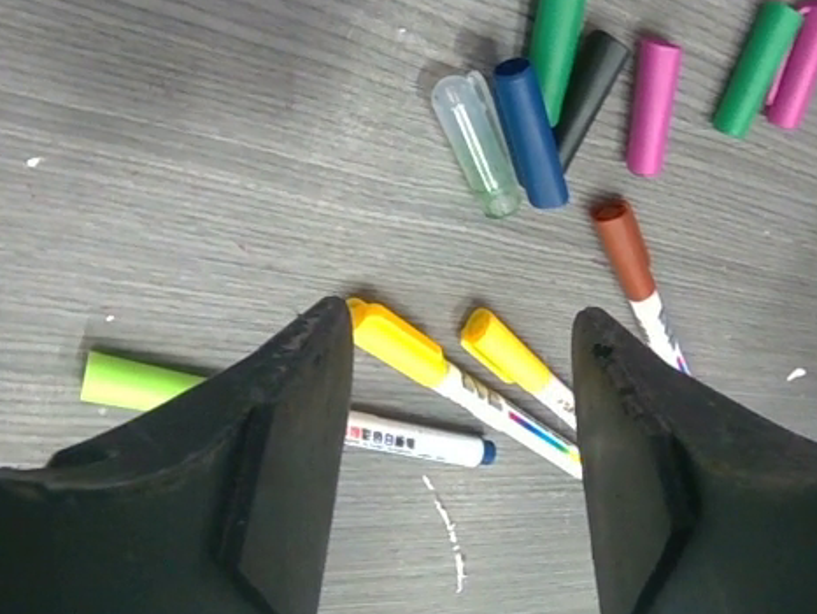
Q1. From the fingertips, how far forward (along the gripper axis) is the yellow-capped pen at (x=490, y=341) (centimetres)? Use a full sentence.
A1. The yellow-capped pen at (x=490, y=341) lies ahead of the gripper tips, along the gripper axis, by 4.2 cm.

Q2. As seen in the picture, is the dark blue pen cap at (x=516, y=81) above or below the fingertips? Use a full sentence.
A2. In the picture, the dark blue pen cap at (x=516, y=81) is above the fingertips.

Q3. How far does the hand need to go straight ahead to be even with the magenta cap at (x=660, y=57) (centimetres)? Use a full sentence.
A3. The axial distance from the jaws to the magenta cap at (x=660, y=57) is 8.9 cm.

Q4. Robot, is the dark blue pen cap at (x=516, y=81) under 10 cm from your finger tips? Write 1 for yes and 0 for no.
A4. 1

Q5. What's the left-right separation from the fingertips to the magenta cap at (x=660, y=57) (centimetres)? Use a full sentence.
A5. Laterally, the magenta cap at (x=660, y=57) lies away from the gripper tips by 5.5 cm to the right.

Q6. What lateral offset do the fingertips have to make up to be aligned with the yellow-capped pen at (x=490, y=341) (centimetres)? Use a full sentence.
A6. Measured sideways from the fingers, the position of the yellow-capped pen at (x=490, y=341) is 0.8 cm to the right.

